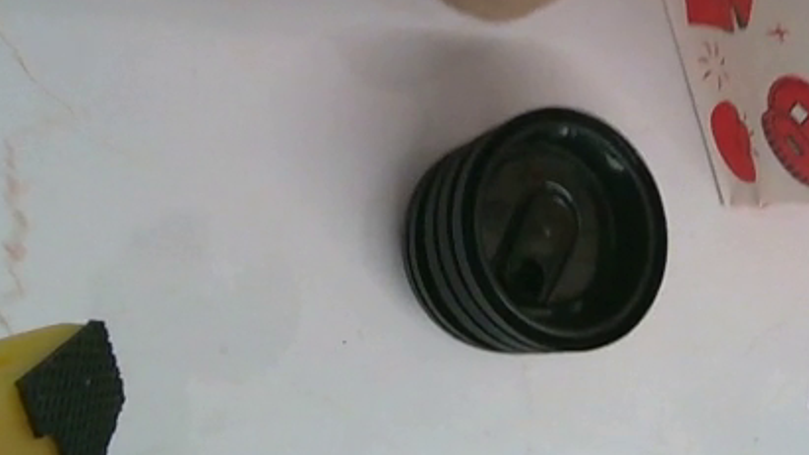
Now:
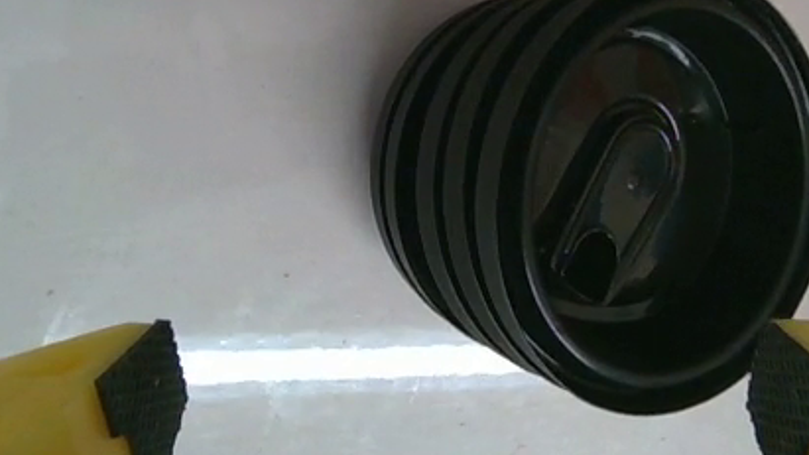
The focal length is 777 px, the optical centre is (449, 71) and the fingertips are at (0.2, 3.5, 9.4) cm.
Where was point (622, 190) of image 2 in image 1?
[541, 234]
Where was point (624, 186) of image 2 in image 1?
[542, 231]
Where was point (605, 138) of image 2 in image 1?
[526, 208]
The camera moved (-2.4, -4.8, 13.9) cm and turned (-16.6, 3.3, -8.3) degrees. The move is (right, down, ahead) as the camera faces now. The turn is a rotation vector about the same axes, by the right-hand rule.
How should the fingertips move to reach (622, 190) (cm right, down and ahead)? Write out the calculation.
Same point in image 1: (541, 234)
Lens distortion: small
Corrected for the turn = (541, 234) rotated by (16.6, -3.3, 8.3) degrees = (487, 15)
Parallax in y = 15 − 190 = -175 px
Pixels from centre = 15 − 71 = -56 px
Depth = (focal length × move down − pixels from centre × move ahead) / parallax = (777 × (-4.8) − (-56) × 13.9) / (-175) = (-3729.6 − (-778.4)) / (-175) = -2951.2 / (-175) = 16.9 cm
Right of the camera = (x − centre x) × depth / focal length = (622 − 449) × 16.9 / 777 = 3.8 cm
Down from the camera = (y − centre y) × depth / focal length = (190 − 71) × 16.9 / 777 = 2.6 cm
From the fingertips = (right, down, depth) − fingertips = (3.8, 2.6, 16.9) − (0.2, 3.5, 9.4) = (3.6, -0.9, 7.5) cm
Between the fingers? no
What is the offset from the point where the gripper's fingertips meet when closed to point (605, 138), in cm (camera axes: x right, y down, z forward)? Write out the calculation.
Same point in image 1: (526, 208)
Lens distortion: small
Corrected for the turn = (526, 208) rotated by (16.6, -3.3, 8.3) degrees = (476, -12)
Parallax in y = -12 − 138 = -150 px
Pixels from centre = -12 − 71 = -83 px
Depth = (focal length × move down − pixels from centre × move ahead) / parallax = (777 × (-4.8) − (-83) × 13.9) / (-150) = (-3729.6 − (-1153.7)) / (-150) = -2575.9 / (-150) = 17.2 cm
Right of the camera = (x − centre x) × depth / focal length = (605 − 449) × 17.2 / 777 = 3.5 cm
Down from the camera = (y − centre y) × depth / focal length = (138 − 71) × 17.2 / 777 = 1.5 cm
From the fingertips = (right, down, depth) − fingertips = (3.5, 1.5, 17.2) − (0.2, 3.5, 9.4) = (3.3, -2.0, 7.8) cm
Between the fingers? no
